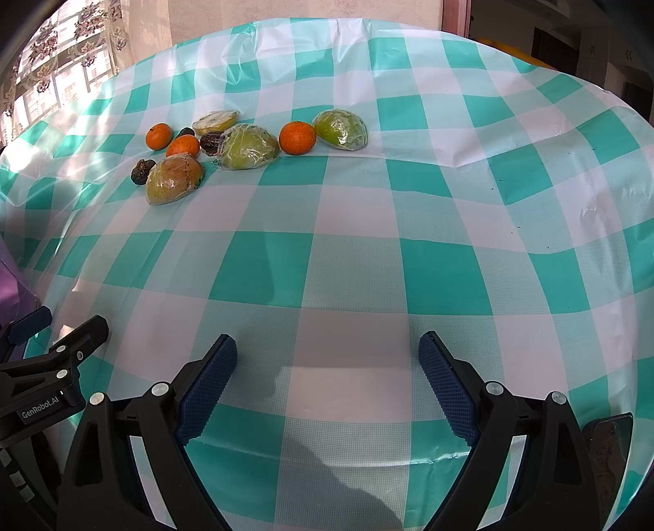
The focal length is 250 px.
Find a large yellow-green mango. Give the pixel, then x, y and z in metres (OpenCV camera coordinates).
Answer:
(174, 178), at (-0.141, -0.084, 0.187)

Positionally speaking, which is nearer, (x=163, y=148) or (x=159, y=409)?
(x=159, y=409)

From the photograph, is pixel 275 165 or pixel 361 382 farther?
pixel 275 165

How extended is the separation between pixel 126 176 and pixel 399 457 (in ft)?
1.382

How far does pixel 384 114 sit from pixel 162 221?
0.270m

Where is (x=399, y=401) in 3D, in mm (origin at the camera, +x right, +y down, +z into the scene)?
(33, 60, 101)

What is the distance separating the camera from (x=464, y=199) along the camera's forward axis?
194 millimetres

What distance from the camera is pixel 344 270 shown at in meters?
0.148

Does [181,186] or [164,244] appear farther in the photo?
[181,186]

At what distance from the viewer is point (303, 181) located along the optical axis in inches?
8.07

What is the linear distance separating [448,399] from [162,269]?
0.185 metres

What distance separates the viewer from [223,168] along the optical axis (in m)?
0.224

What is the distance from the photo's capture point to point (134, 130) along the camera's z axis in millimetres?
285

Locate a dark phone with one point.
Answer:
[609, 449]

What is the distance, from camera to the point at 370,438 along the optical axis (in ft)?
0.300

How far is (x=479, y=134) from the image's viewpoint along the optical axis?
8.43 inches

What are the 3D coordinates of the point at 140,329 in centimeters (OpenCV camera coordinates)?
(-11.8, 3.7, 12.2)

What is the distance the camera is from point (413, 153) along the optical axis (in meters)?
0.235

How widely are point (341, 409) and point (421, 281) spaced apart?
0.086 m
